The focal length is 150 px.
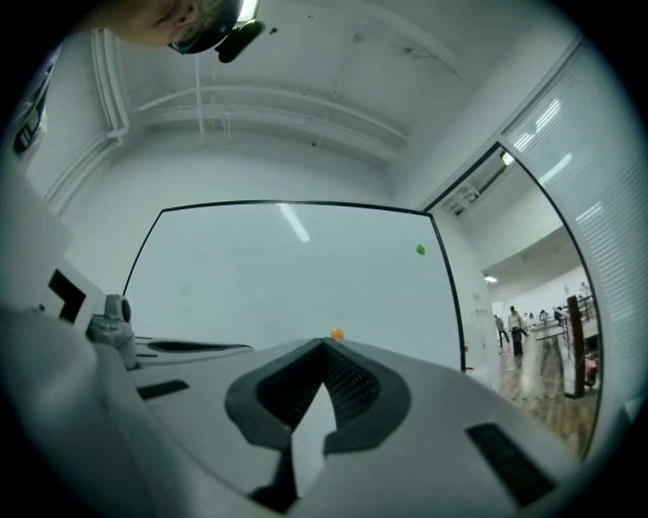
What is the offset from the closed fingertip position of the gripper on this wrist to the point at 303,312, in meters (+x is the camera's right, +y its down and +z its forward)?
(-0.041, 0.066, 0.239)

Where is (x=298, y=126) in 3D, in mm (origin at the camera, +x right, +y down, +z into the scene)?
(-295, -1548, 1409)

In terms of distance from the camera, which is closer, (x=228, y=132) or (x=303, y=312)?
(x=303, y=312)

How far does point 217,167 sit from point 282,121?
900 millimetres

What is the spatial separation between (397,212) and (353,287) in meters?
0.316

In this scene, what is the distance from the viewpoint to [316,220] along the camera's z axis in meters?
0.462

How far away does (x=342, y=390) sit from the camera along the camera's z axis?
0.250 ft

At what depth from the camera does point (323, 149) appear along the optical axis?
180.5cm

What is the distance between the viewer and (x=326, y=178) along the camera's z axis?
1.563 m

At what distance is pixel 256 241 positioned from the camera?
422 mm

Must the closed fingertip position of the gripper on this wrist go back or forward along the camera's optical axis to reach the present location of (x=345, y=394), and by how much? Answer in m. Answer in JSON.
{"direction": "back", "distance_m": 0.034}

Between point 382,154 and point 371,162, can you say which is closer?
point 382,154

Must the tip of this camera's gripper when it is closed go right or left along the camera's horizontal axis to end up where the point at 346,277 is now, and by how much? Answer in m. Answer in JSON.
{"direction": "right", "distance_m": 0.065}

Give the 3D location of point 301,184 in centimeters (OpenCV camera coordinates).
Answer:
(-22.4, -76.0, 140.7)

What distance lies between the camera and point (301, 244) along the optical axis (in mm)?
423

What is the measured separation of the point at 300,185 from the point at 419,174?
4.150 ft

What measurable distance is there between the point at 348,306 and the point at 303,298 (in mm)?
111

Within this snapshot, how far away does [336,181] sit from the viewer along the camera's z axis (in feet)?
5.236

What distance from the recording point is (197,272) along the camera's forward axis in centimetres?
37.6

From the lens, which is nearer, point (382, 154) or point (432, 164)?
point (432, 164)

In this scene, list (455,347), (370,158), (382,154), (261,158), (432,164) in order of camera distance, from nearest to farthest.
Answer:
(455,347) < (432,164) < (261,158) < (382,154) < (370,158)

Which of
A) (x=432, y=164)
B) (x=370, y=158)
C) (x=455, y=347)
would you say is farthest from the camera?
(x=370, y=158)

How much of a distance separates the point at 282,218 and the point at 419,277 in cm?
44.4

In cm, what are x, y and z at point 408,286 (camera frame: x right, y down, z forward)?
(22.7, 6.8, 37.6)

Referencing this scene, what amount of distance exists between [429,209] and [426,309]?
4.366 ft

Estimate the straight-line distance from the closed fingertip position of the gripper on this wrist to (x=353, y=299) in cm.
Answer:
27.0

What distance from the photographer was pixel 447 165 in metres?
1.018
